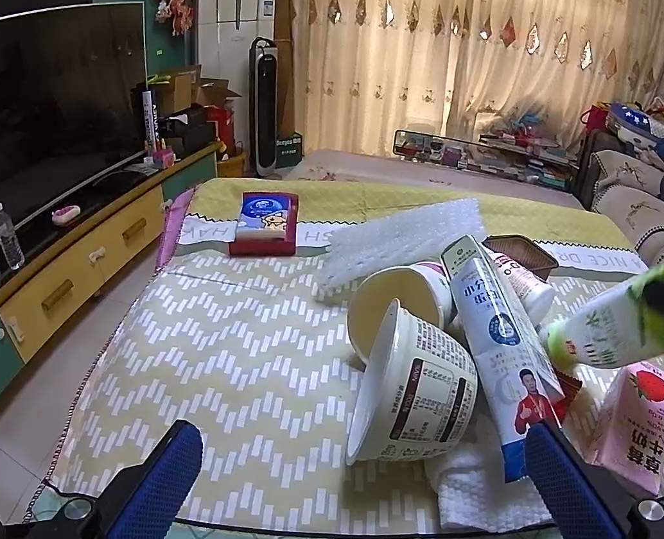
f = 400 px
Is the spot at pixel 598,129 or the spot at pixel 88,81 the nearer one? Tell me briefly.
Should be the spot at pixel 88,81.
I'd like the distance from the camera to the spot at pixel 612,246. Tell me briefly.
I'd say 45.6 cm.
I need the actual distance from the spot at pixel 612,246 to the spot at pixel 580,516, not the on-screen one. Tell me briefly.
Straight line: 52.9 cm.
